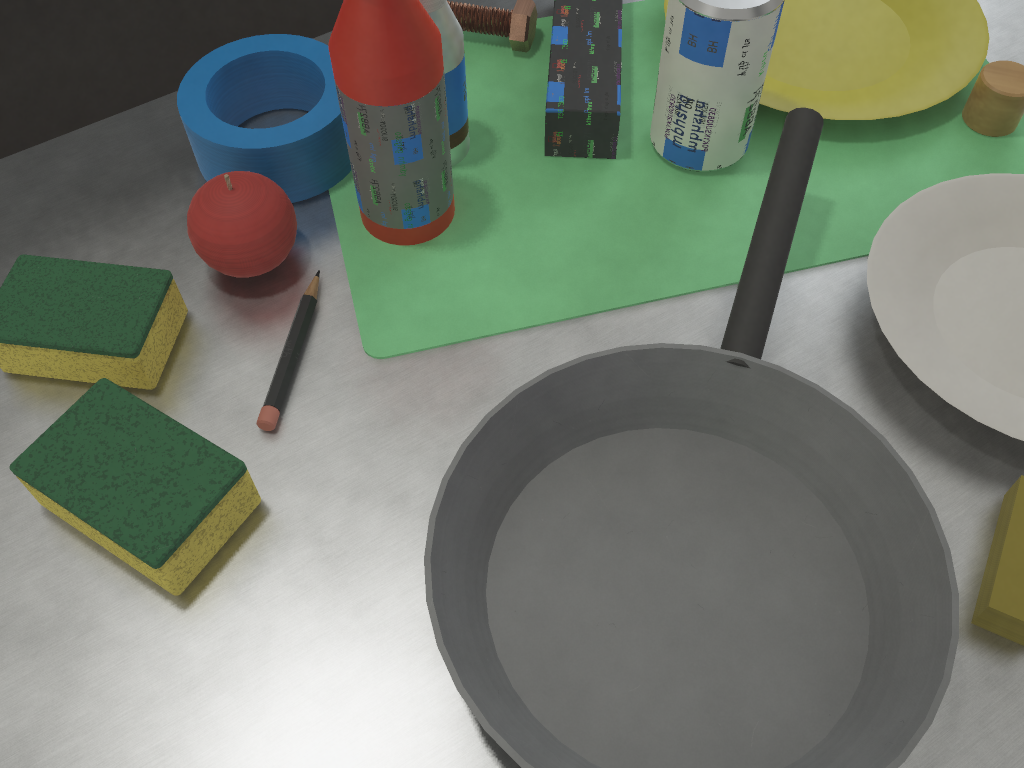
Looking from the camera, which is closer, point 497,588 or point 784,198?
point 497,588

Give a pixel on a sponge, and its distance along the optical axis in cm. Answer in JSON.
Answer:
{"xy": [139, 484], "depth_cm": 47.7}

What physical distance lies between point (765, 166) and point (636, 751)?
1.281 feet

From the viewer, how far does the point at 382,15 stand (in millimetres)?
493

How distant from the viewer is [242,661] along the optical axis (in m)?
0.467

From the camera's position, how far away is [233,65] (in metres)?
0.644

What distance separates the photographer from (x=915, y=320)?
564 mm

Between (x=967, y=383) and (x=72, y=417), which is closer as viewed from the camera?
(x=72, y=417)

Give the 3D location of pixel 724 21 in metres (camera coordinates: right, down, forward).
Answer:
(0.119, -0.203, 0.550)

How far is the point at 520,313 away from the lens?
582mm

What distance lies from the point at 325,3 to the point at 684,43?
1.603 feet

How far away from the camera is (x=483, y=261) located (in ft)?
1.985

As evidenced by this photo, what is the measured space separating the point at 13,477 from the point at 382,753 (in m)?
0.252

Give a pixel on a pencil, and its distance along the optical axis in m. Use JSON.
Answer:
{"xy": [288, 358], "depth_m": 0.555}

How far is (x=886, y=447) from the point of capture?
0.478 metres

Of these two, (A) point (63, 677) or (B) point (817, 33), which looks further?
(B) point (817, 33)

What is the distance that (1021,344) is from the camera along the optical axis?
56.1 centimetres

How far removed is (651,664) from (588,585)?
4.8cm

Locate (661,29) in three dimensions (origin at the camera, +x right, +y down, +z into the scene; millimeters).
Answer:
(112, -265, 733)
